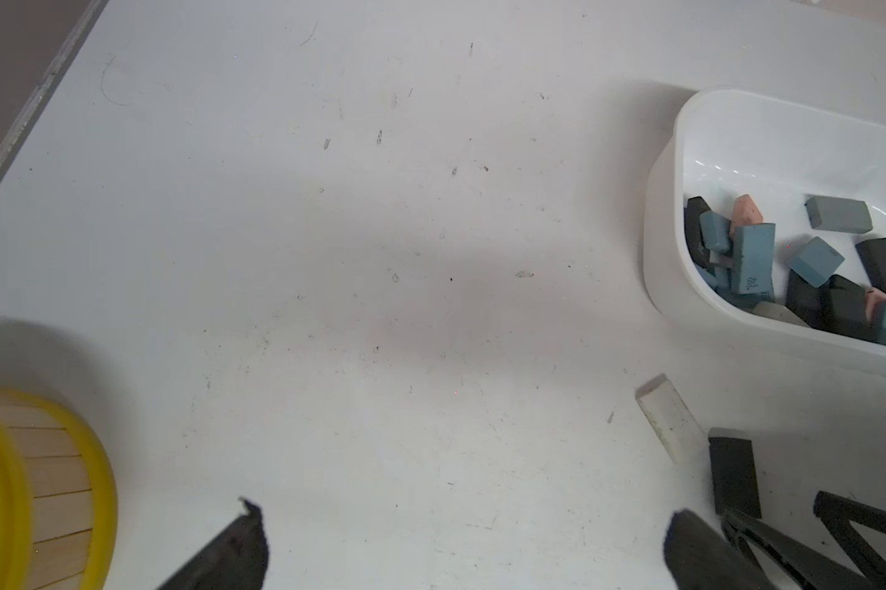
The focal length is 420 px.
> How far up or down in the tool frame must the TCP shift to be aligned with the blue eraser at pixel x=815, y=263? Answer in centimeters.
down 2.9
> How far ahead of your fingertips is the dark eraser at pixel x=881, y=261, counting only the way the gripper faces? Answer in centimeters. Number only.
23.5
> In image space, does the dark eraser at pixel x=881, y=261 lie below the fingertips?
No.
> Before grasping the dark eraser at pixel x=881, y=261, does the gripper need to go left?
No.
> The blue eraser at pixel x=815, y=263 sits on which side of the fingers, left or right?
right
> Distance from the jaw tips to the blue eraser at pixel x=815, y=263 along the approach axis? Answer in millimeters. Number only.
215
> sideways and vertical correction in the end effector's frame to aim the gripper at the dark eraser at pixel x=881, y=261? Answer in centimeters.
right 32.6, then down 3.5
